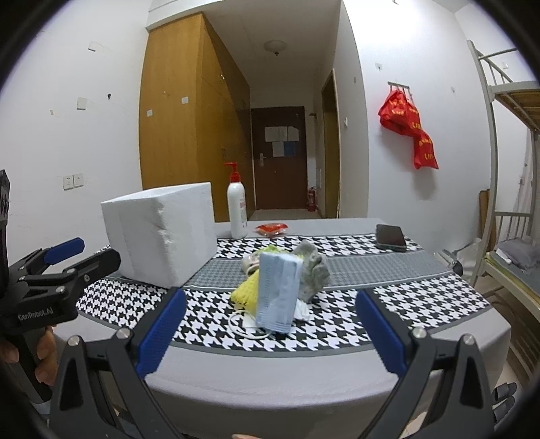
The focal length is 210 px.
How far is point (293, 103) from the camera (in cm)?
345.7
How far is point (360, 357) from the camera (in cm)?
17.6
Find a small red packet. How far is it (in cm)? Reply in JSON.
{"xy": [272, 229], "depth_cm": 54.0}
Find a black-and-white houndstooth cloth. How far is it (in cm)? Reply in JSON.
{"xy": [435, 302], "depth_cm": 22.7}
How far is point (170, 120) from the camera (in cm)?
137.5
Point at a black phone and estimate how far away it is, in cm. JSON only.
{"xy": [390, 238], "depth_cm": 45.1}
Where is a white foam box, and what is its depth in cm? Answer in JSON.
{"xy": [162, 232], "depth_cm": 28.6}
